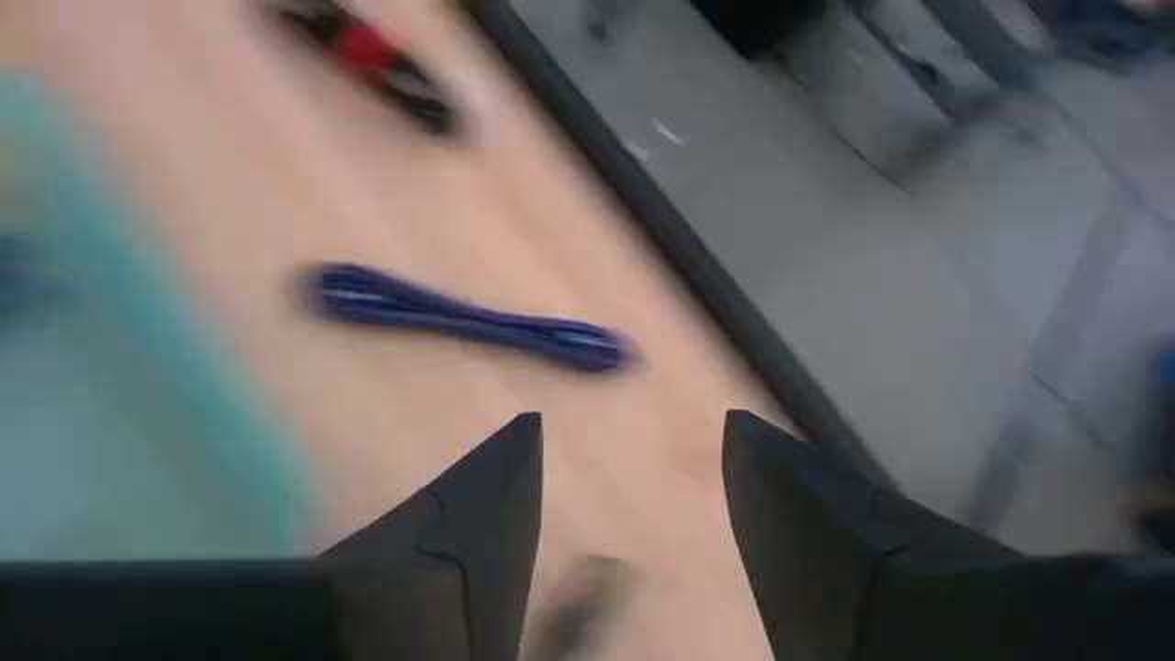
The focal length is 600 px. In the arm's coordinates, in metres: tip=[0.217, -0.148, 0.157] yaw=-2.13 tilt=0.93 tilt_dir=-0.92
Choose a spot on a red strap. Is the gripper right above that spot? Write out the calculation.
Red strap: pixel (364, 52)
Going straight down, the gripper lands at: (430, 555)
Error right in the image ~ -0.073 m
Error up in the image ~ 0.249 m
Image right, in the arm's axes = (cos(yaw), sin(yaw)) = (cos(-2.13), sin(-2.13)) = (-0.531, -0.848)
Image up, in the arm's axes = (-sin(yaw), cos(yaw)) = (0.848, -0.531)
Move = error right * image right + error up * image up = -0.073 * (-0.531, -0.848) + 0.249 * (0.848, -0.531) = (0.250, -0.070) m
New position = tip + move = (0.217, -0.148) + (0.250, -0.070) = (0.467, -0.218) m
Length of the move = sqrt(0.250**2 + (-0.070)**2) = 0.260 m
Lined up (within 0.02 m)? 0.260 >= 0.02, so no
